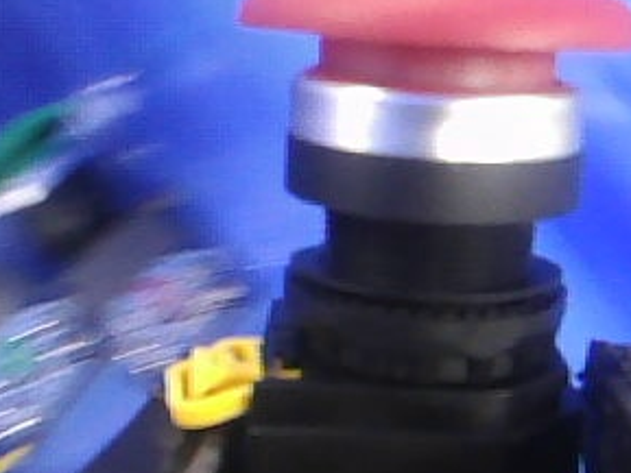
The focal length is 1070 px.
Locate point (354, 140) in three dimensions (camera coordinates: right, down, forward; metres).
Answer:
(0.004, -0.009, 0.100)

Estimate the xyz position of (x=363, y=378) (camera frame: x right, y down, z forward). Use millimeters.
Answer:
(5, 14, 105)

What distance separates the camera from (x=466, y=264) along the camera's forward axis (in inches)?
4.04

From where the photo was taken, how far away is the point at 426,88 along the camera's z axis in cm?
9.9

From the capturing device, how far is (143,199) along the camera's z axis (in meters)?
0.273

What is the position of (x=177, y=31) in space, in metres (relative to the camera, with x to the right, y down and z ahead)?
(-0.027, -0.040, 0.211)

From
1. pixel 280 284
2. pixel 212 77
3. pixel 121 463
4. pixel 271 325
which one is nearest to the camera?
pixel 121 463

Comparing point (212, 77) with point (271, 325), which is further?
point (212, 77)

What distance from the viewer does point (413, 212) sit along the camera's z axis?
9.9 centimetres

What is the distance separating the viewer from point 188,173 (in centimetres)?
26.5

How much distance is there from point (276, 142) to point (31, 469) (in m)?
0.116

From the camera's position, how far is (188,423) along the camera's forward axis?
9.7 centimetres

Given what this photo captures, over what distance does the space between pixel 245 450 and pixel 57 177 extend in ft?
0.596

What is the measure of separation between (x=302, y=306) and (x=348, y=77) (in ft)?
0.077

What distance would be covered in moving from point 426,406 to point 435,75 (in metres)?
0.031

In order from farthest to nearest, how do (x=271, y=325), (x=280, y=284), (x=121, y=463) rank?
1. (x=280, y=284)
2. (x=271, y=325)
3. (x=121, y=463)

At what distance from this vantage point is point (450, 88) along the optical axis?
0.099 meters

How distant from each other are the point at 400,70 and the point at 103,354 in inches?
7.39

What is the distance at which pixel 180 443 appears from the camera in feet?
0.306

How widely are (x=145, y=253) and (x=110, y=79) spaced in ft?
0.142

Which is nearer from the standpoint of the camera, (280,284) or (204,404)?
(204,404)

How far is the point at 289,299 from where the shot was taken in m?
0.111

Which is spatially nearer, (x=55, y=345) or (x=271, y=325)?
(x=271, y=325)
